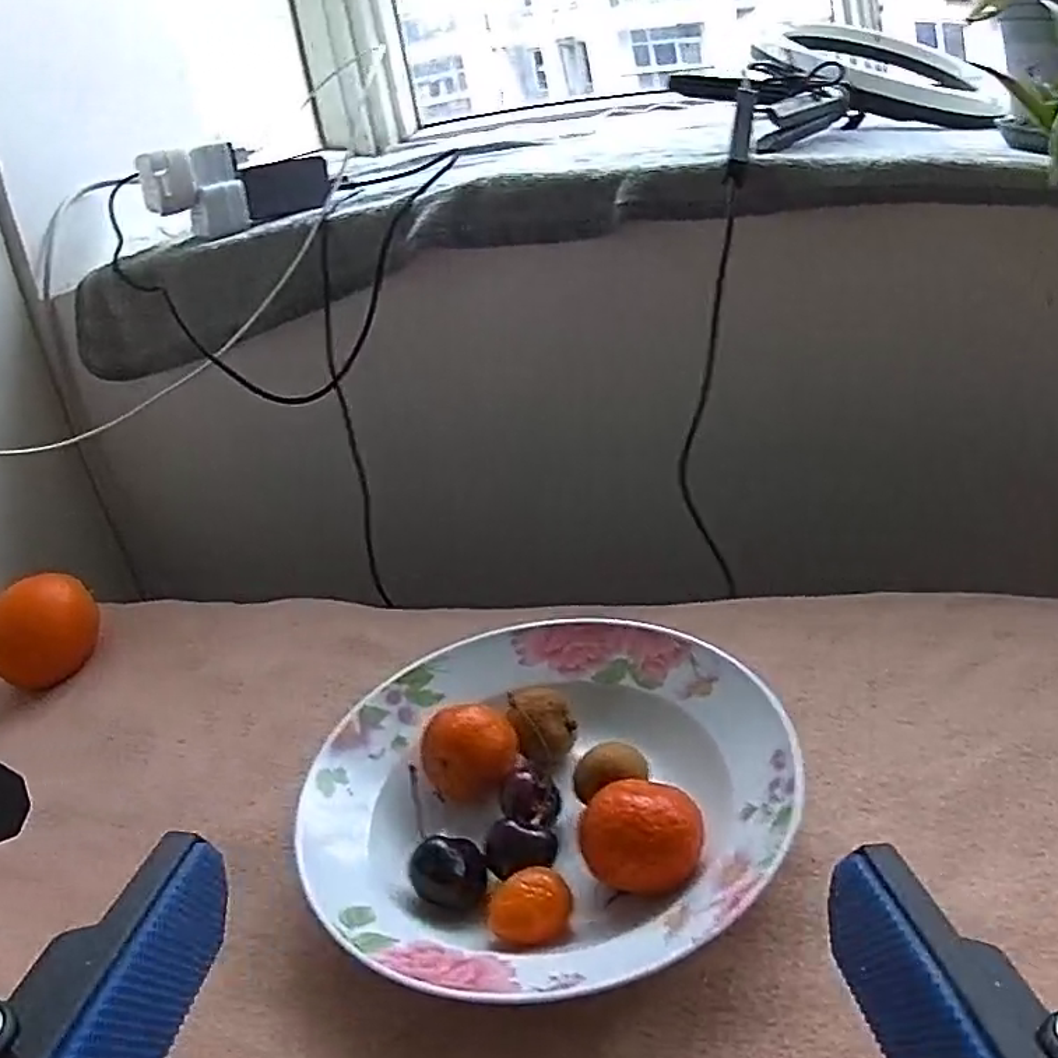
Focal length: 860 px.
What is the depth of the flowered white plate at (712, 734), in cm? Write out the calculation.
Actual size ≈ 17.5 cm
Opposite edges: (296, 851), (801, 770)
Apparent size = √((801 − 296)² + (851 − 770)²) = 511 px
Distance from the camera = focal length × actual size ÷ apparent size = 860 × 17.5 ÷ 511 = 29.5 cm
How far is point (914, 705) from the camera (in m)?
0.327
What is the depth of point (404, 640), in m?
0.430
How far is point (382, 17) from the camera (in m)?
1.023
